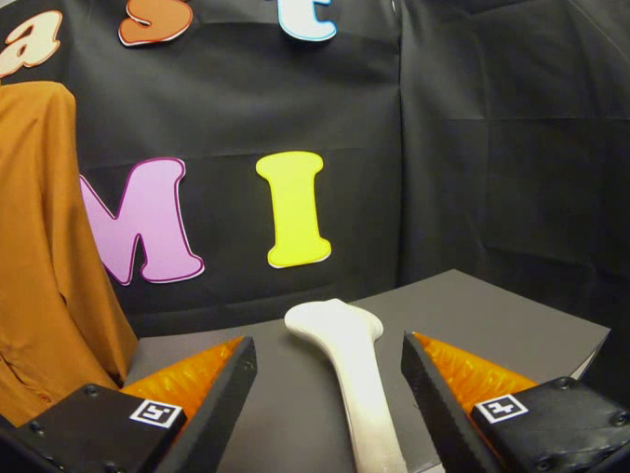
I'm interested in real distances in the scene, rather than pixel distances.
Question: I want to know how far the spot at pixel <401, 54> is from the spot at pixel <317, 339>.
Answer: approximately 1035mm

Question: camera distance: the spot at pixel <194, 219> less than the spot at pixel <510, 306>? (Y/N)
Answer: N

Question: farther from camera: the spot at pixel <268, 67> than the spot at pixel <317, 339>? (Y/N)
Answer: Y

Question: From this vantage point, how far off is the spot at pixel <390, 171>?
Answer: approximately 913mm

Question: Please tell me the depth of the spot at pixel <401, 54> as seen from the camera.
Answer: approximately 836mm

Question: distance camera the spot at pixel <301, 239>
Answer: approximately 814mm

Question: How much is the distance from the spot at pixel <194, 219> to the spot at pixel <390, 171>?
Answer: approximately 602mm

